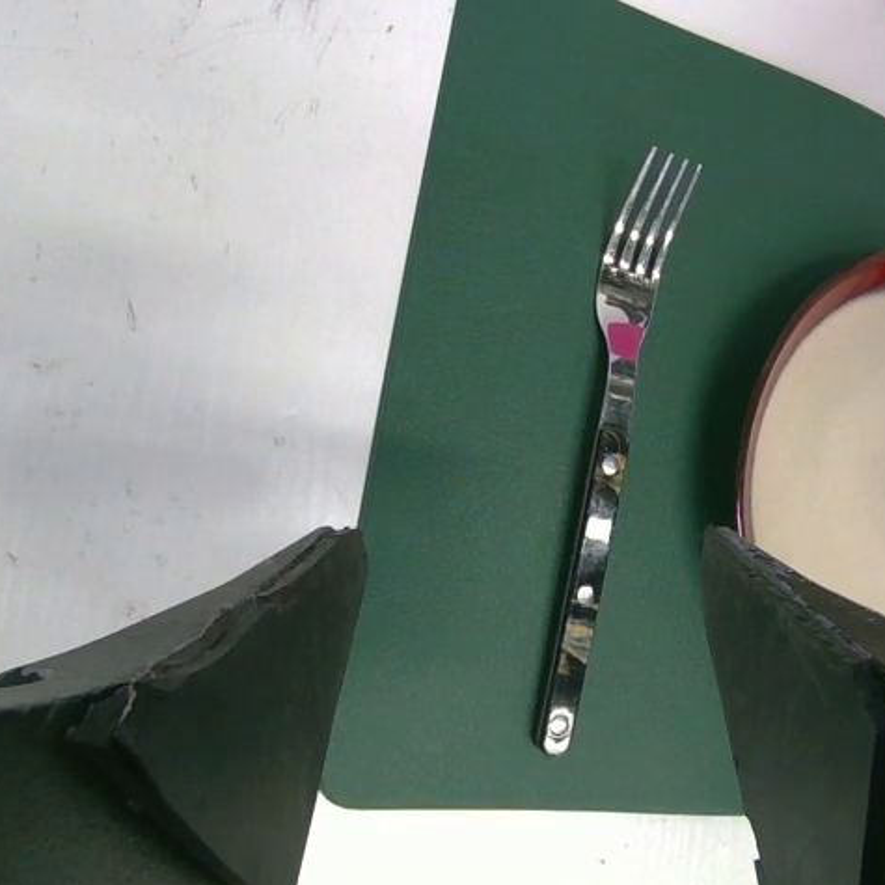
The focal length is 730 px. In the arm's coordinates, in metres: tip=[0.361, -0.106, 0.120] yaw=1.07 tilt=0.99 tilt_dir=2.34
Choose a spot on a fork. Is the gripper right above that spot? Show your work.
Fork: pixel (610, 468)
Spot straight below the gripper: (406, 521)
Offset right in the image ≈ 0.069 m
Offset up in the image ≈ 0.018 m
Image right, in the arm's axes = (cos(yaw), sin(yaw)) = (cos(1.07), sin(1.07)) = (0.480, 0.877)
Image up, in the arm's axes = (-sin(yaw), cos(yaw)) = (-0.877, 0.480)
Move = offset right × image right + offset up × image up = 0.069 × (0.480, 0.877) + 0.018 × (-0.877, 0.480) = (0.017, 0.069) m
New position = tip + move = (0.361, -0.106) + (0.017, 0.069) = (0.378, -0.037) m
Length of the move = √(0.017² + 0.069²) = 0.071 m
Lined up (within 0.02 m)? 0.071 ≥ 0.02, so no
